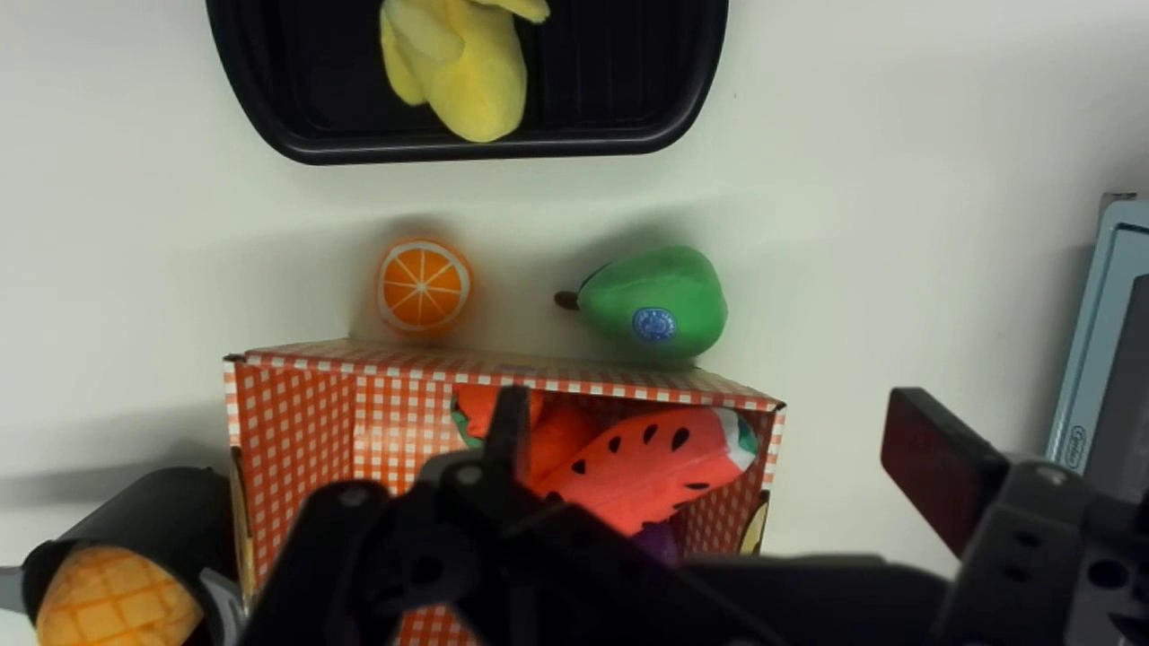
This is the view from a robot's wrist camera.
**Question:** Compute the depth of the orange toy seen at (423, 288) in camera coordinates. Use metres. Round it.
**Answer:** 0.36

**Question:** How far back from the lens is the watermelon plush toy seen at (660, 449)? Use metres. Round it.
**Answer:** 0.31

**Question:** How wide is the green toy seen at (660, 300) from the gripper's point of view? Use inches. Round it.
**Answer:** 3

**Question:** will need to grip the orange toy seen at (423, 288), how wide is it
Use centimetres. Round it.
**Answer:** 5

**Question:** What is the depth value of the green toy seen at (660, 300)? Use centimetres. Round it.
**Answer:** 34

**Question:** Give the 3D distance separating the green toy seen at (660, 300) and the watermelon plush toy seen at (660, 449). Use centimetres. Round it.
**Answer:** 8

